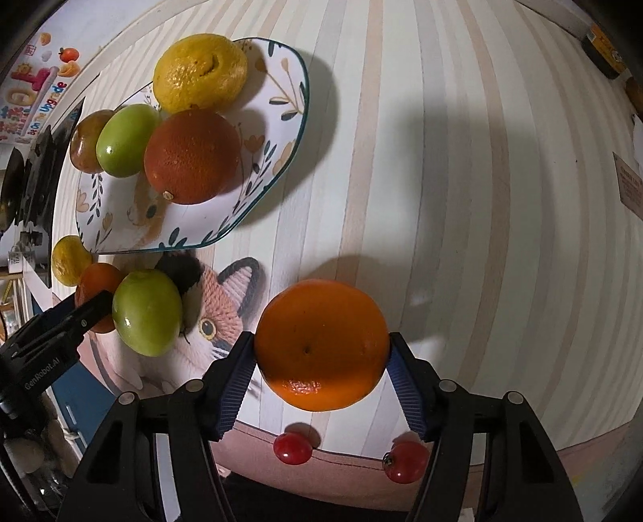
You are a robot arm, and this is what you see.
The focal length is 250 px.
If someone pokes the left side of the dark orange at pixel (322, 348) from the camera's perspective, does it slide farther or closer with respect to the yellow lemon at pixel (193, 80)? Answer: Farther
If you stood opposite the camera facing the lens, which side is the yellow lemon on, right or left? Answer: Right
Camera's view: is rightward or leftward the way to push the green apple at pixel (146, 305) so it ends up touching the dark orange at pixel (322, 348)? Answer: Rightward
